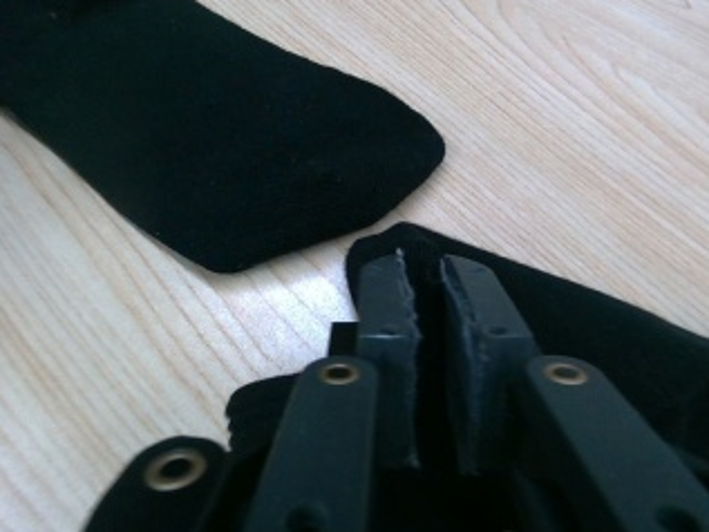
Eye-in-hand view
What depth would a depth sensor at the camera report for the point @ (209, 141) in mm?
159 millimeters
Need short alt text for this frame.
Robot gripper over black socks on a table
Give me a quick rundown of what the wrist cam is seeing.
Two dark pieces of fabric that look like black socks are lying on a light wood-grain surface. The gripper's dark jaws come in from the bottom of the frame, over the fabric on the right. The other piece lies at the upper left.
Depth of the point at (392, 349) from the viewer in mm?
77 millimeters
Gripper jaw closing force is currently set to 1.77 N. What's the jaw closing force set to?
1.77 N
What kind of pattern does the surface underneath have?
It has a pale wood grain with fine streaky lines.
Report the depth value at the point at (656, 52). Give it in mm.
173 millimeters
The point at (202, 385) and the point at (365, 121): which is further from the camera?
The point at (365, 121)
